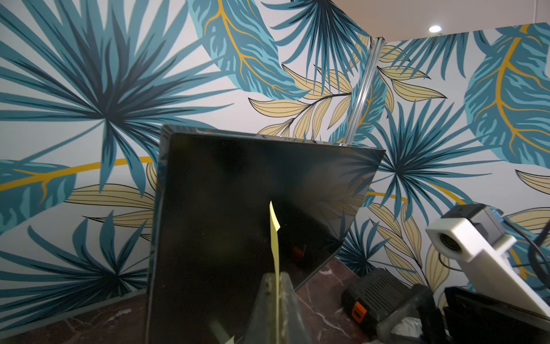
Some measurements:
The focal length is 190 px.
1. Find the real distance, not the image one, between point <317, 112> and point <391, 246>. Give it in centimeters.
61.3 cm.
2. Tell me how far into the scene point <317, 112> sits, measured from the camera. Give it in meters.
0.801 m.
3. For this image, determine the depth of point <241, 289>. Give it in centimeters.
27.1 cm.
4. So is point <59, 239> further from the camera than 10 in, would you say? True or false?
True.
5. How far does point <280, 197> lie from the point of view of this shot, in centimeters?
24.9 cm.
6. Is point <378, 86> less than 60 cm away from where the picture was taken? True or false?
False.
